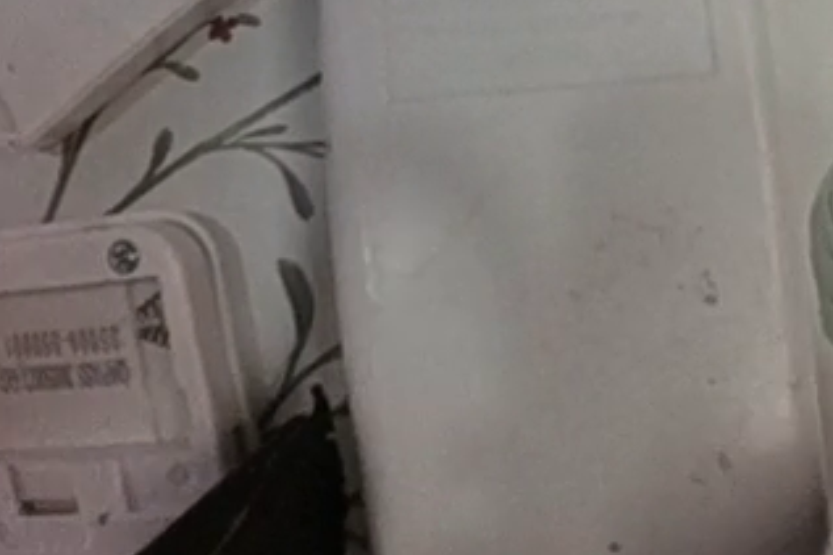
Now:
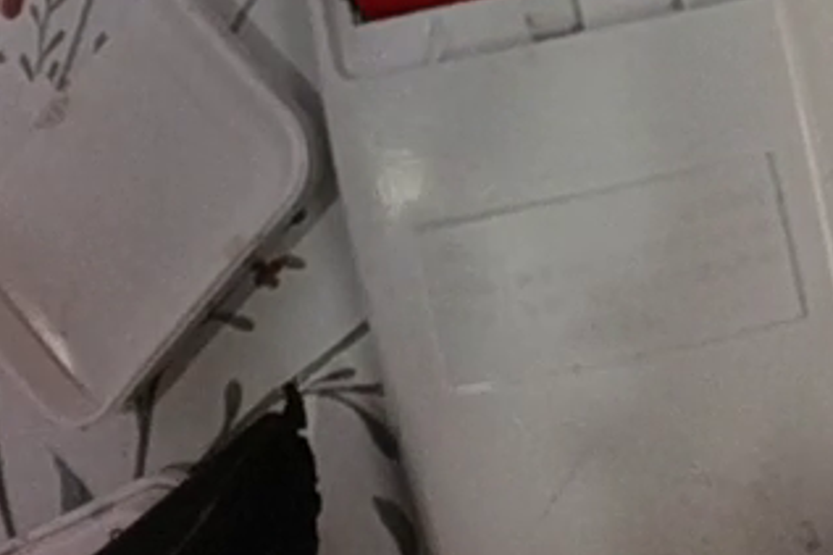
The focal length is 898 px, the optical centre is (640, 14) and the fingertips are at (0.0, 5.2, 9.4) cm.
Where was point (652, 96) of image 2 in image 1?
out of view
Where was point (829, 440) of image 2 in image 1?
[731, 195]
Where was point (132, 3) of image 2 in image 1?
out of view
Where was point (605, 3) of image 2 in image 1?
out of view
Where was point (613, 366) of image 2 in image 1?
[539, 93]
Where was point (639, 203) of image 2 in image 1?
out of view
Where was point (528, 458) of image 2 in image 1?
[449, 174]
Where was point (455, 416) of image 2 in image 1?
[387, 124]
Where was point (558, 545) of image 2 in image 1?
[465, 268]
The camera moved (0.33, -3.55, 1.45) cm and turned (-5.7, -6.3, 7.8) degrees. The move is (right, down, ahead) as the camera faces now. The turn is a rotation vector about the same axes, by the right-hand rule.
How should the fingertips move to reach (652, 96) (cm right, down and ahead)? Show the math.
Same point in image 1: out of view, so can't triangulate
Estimated depth ~ 9.2 cm
Right of the camera = (x - centre x) * depth / focal length = (652 - 640) * 9.2 / 898 = 0.1 cm
Down from the camera = (y - centre y) * depth / focal length = (96 - 14) * 9.2 / 898 = 0.8 cm
From the fingertips = (right, down, depth) - fingertips = (0.1, 0.8, 9.2) - (0.0, 5.2, 9.4) = (0.1, -4.4, -0.2) cm
Between the fingers? no
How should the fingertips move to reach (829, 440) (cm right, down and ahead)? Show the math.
Same point in image 1: (731, 195)
Lens distortion: too large to triangulate
Estimated depth ~ 8.7 cm
Right of the camera ~ 2.0 cm
Down from the camera ~ 4.5 cm
From the fingertips = (right, down, depth) - fingertips = (2.0, 4.5, 8.7) - (0.0, 5.2, 9.4) = (2.0, -0.7, -0.7) cm
Between the fingers? yes
